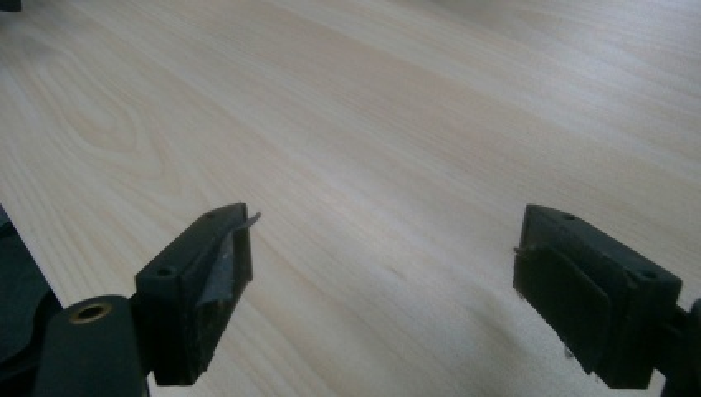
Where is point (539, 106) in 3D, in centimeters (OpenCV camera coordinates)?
(8.7, -4.2, 16.4)

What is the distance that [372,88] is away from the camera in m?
0.19

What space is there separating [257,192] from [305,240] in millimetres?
35

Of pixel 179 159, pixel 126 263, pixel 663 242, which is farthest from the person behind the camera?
pixel 179 159

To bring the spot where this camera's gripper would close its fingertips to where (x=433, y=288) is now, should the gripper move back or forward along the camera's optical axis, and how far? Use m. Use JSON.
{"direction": "forward", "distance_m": 0.018}

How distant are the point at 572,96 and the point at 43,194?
0.866ft

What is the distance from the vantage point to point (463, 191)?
0.15 metres

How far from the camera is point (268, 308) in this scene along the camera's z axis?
0.14m

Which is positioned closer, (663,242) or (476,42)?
(663,242)

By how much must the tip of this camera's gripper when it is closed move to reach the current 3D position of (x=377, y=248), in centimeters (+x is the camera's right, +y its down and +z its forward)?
(0.2, 1.3, 2.9)

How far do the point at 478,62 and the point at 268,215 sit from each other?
0.428ft

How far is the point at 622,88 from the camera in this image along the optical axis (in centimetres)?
16.2

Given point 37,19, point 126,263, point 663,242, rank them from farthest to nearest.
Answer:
point 37,19 > point 126,263 > point 663,242

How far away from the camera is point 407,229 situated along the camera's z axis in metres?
0.14

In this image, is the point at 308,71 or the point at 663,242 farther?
the point at 308,71

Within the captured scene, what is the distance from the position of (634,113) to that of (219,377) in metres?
0.20

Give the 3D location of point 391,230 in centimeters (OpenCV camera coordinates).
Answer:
(1.7, 1.3, 14.4)

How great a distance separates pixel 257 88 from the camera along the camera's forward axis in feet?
0.65

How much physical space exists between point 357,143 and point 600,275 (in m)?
0.12

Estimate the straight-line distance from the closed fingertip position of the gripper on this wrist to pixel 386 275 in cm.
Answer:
3.3

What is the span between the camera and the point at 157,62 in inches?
8.89

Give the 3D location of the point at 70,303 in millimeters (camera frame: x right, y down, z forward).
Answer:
(-116, 44, 148)

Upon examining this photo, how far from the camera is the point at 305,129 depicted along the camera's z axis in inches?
7.02

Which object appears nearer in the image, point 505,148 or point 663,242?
point 663,242

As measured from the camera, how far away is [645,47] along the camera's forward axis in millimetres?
172

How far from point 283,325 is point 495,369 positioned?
0.241 feet

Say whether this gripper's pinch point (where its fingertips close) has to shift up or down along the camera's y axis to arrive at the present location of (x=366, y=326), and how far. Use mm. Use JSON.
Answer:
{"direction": "down", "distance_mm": 39}
